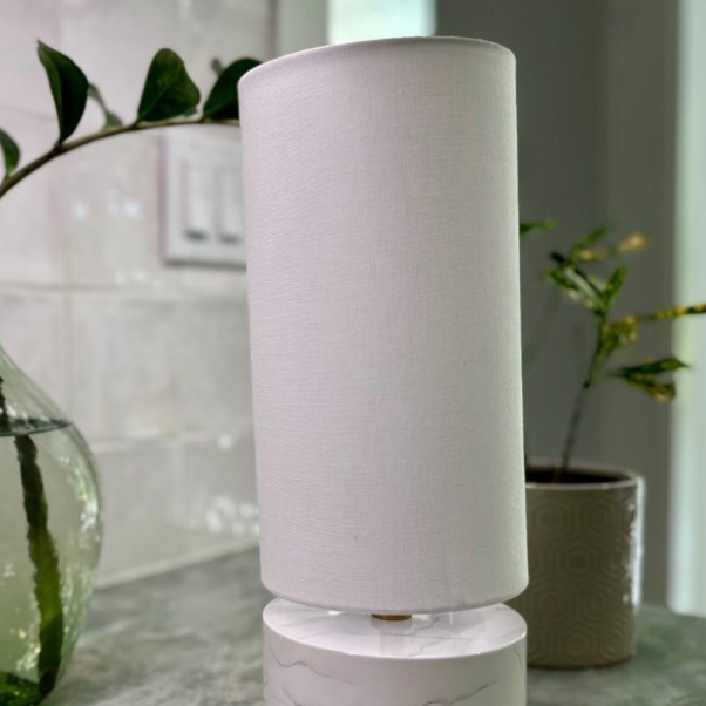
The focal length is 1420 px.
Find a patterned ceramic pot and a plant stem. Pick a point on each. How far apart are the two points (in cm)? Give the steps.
Patterned ceramic pot: pixel (583, 565), depth ≈ 84.6 cm
Plant stem: pixel (33, 500), depth ≈ 77.3 cm
Offset in the image plane ≈ 31.7 cm
Depth offset = 84.6 - 77.3 = 7.3 cm
Straight-line distance = √(offset in the image plane² + depth offset²) = √(31.7² + 7.3²) = 32.5 cm
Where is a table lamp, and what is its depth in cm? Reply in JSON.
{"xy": [386, 401], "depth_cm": 68.7}
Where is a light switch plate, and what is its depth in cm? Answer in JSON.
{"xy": [202, 198], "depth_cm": 114.1}
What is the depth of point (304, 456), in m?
0.710
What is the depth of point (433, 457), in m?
0.690
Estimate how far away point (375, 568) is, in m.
0.694
